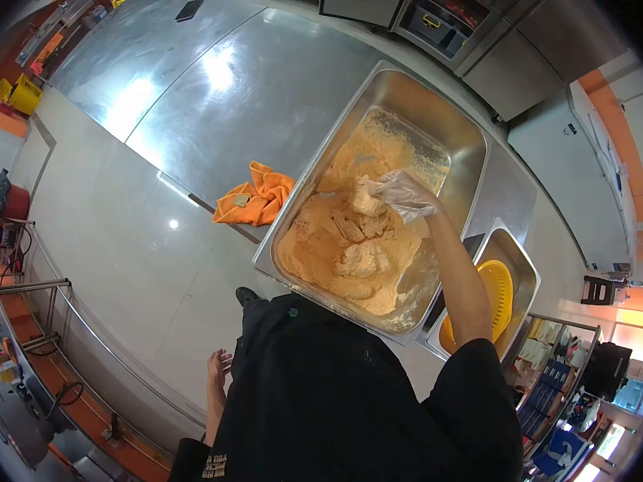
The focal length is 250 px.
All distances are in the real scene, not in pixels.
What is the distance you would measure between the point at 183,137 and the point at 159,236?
3.133 ft

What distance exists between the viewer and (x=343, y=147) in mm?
552

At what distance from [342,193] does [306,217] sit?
129 mm

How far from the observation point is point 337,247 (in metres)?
0.54

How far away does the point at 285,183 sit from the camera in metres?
0.53

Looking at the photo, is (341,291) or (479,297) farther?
(341,291)

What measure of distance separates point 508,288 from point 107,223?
2081 millimetres

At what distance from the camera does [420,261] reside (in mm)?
522

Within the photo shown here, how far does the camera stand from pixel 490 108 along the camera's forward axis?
1.45 meters

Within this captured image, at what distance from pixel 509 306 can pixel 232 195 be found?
2.411 ft

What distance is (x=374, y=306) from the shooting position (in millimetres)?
530

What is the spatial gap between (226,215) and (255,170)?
0.397ft

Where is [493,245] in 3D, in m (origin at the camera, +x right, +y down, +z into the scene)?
(0.415, 0.006, 0.489)

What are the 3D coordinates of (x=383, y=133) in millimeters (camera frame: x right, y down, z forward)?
(160, -274, 575)

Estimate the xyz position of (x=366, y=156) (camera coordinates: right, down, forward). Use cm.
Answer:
(10.9, -20.4, 56.6)

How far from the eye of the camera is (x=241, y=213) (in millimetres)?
511

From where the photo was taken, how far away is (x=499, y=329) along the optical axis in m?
0.48

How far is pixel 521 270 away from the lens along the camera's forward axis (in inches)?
19.13

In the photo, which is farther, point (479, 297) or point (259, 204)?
point (259, 204)

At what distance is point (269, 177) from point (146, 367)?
1.61 meters
